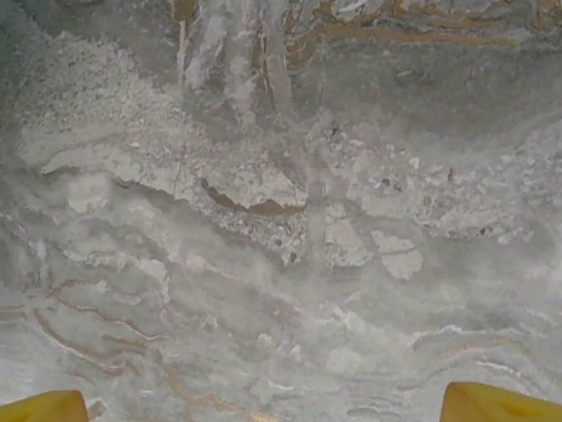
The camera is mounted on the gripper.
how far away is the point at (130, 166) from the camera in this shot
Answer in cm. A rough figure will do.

About 21 cm.

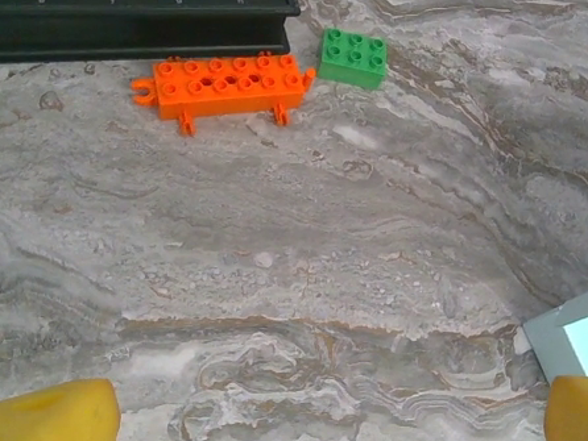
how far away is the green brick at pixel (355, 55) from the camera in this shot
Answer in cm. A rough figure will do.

About 37 cm.

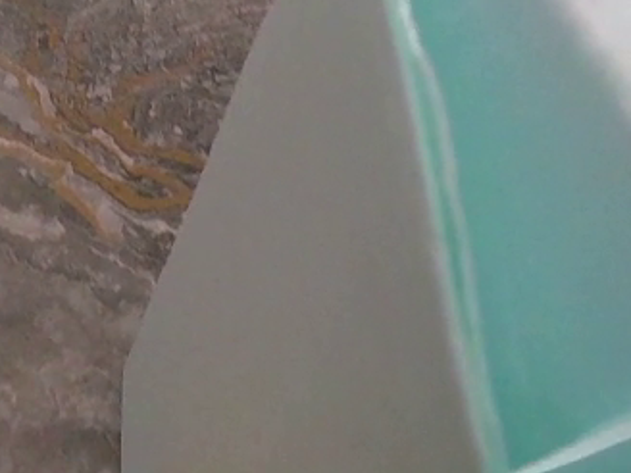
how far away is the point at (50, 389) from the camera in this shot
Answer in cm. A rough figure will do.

About 12 cm.

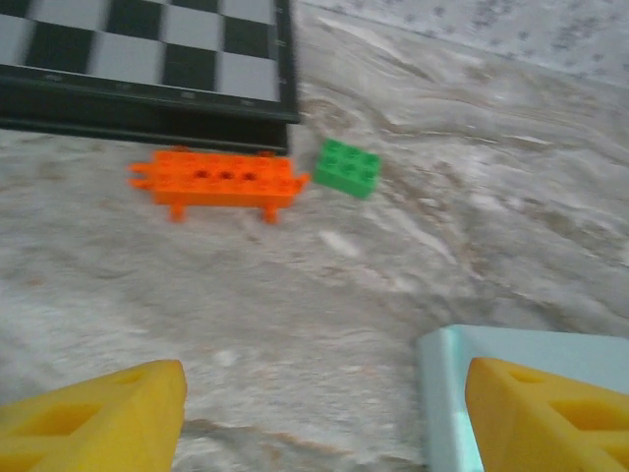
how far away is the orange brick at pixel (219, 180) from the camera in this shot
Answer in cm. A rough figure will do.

About 27 cm.

